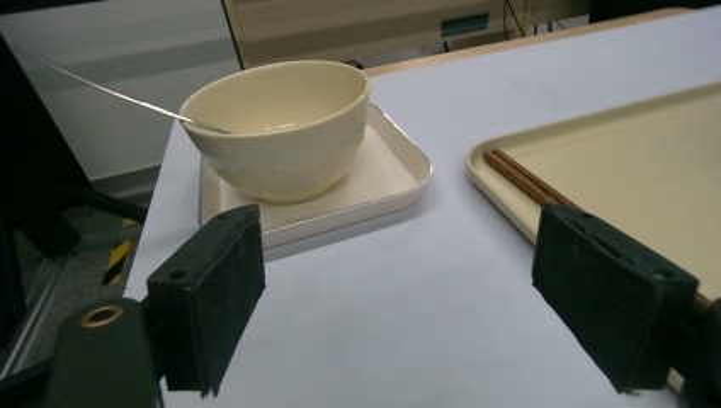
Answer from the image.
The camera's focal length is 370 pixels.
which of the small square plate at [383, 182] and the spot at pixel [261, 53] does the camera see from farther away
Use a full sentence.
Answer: Of the small square plate at [383, 182] and the spot at pixel [261, 53], the more remote from the camera is the spot at pixel [261, 53].
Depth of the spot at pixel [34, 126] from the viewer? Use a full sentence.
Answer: The spot at pixel [34, 126] has a depth from the camera of 1021 millimetres.
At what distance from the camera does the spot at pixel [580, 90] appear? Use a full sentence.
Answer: Seen from the camera, the spot at pixel [580, 90] lies at a depth of 353 millimetres.
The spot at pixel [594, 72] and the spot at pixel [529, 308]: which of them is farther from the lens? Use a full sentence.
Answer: Checking the spot at pixel [594, 72] against the spot at pixel [529, 308], the farther from the camera turns out to be the spot at pixel [594, 72].
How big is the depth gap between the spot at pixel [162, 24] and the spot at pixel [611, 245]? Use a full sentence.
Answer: Compared with the spot at pixel [611, 245], the spot at pixel [162, 24] is farther from the lens by 1096 millimetres.
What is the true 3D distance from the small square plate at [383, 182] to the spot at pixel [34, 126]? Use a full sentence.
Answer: Taking depth into account, the small square plate at [383, 182] and the spot at pixel [34, 126] are 1216 millimetres apart.
